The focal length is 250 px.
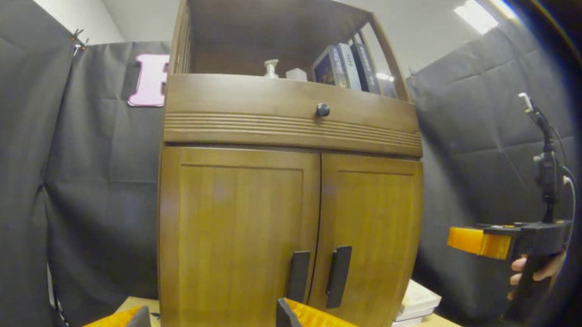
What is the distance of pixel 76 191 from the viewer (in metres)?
0.64

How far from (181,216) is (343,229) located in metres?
0.24

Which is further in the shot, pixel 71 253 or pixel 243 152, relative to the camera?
pixel 71 253

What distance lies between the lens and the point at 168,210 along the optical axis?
28.4 centimetres

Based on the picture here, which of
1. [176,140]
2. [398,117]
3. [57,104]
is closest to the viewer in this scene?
[176,140]

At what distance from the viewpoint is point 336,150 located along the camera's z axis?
380 millimetres

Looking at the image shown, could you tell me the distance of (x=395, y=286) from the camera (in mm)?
401

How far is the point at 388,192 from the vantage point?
1.311ft

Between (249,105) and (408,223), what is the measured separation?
362mm

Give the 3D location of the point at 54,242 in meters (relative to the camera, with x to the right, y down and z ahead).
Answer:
(-0.881, 0.342, 0.563)

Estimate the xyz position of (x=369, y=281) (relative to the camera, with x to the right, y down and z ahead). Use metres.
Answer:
(0.157, 0.224, 0.378)

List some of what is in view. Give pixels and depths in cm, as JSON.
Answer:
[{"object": "shoe cabinet", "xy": [289, 210], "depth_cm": 33.9}, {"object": "drawer knob", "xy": [322, 110], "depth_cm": 36.6}]

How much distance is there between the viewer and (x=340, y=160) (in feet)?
1.22

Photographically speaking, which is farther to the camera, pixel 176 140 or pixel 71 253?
pixel 71 253

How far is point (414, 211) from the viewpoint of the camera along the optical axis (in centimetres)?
42.0

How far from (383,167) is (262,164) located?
0.693 feet

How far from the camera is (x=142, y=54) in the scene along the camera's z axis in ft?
2.60

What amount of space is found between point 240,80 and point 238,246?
0.879ft
